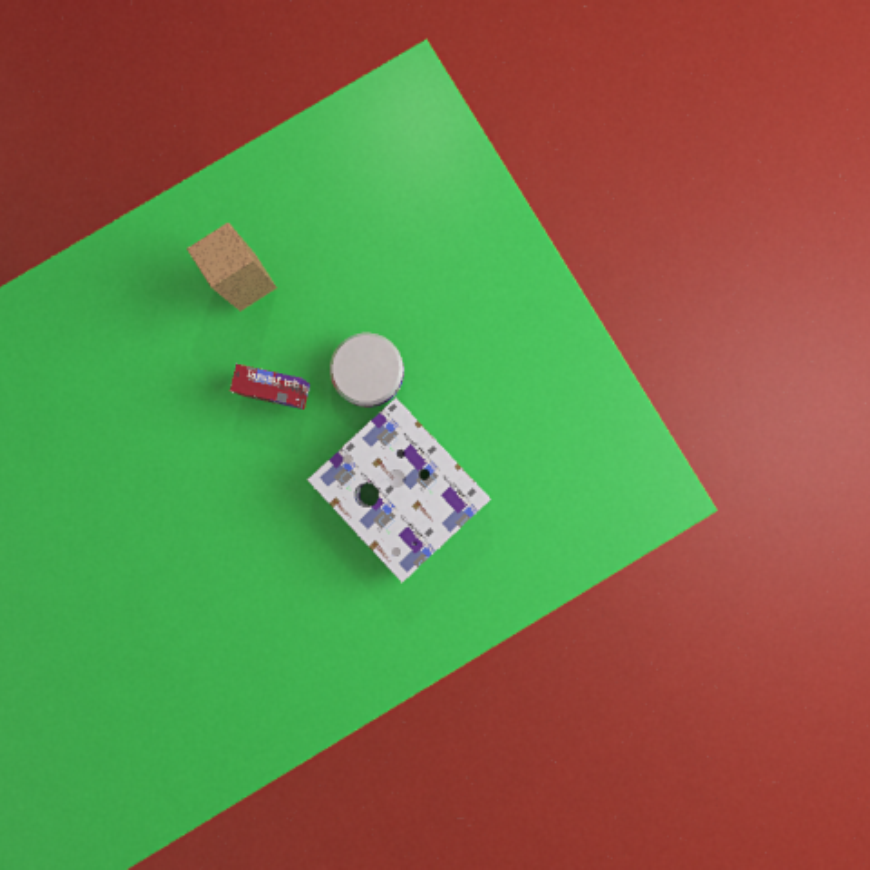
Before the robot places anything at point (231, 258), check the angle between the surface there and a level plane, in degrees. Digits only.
0
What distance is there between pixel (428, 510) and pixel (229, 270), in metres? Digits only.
0.334
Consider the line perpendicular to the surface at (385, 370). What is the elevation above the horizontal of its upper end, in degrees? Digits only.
90
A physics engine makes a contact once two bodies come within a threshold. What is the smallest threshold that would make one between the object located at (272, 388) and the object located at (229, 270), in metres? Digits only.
0.073
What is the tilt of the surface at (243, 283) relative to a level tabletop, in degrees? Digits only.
90
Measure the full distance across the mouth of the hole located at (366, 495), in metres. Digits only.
0.028
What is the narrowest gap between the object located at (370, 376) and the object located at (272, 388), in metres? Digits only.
0.029
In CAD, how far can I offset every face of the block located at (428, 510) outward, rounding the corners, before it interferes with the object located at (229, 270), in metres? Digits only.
0.202
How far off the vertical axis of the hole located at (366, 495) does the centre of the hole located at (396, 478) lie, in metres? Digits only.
0.038
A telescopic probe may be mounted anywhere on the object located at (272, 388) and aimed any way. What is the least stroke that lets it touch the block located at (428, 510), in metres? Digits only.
0.070
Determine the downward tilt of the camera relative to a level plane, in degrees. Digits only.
87
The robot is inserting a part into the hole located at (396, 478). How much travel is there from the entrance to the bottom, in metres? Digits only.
0.007
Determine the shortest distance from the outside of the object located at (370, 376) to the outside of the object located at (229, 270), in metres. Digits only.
0.109
